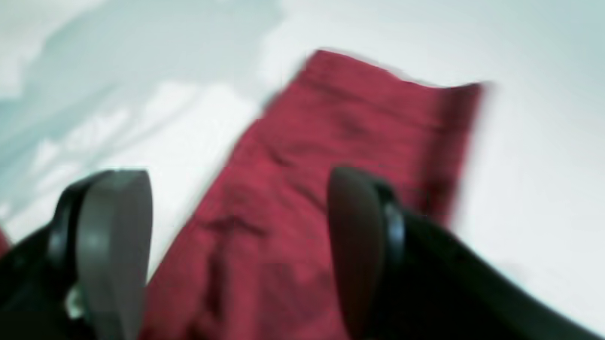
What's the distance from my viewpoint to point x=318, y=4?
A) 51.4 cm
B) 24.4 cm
B)

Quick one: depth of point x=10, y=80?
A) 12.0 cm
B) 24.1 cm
B)

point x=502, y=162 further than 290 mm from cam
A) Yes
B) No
B)

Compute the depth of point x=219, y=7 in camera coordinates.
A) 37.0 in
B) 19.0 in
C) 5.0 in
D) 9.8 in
D)

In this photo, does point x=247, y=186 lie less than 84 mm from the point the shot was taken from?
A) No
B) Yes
A)

